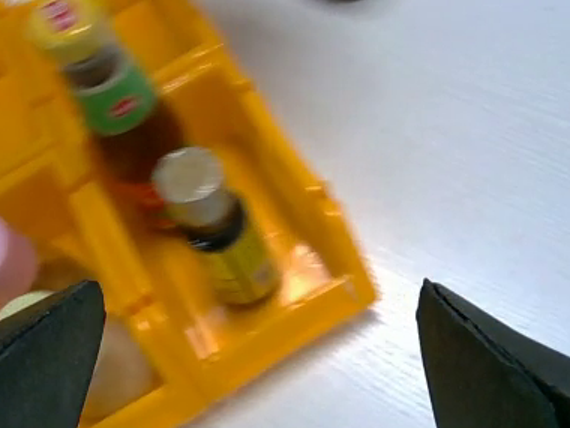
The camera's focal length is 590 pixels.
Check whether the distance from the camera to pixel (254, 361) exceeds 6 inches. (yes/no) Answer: yes
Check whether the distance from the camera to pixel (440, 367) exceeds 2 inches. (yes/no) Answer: yes
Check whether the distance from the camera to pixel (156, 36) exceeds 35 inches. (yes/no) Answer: no
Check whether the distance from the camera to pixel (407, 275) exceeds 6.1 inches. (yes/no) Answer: yes
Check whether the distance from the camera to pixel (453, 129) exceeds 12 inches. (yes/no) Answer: yes
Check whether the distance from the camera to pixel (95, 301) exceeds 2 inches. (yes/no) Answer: yes
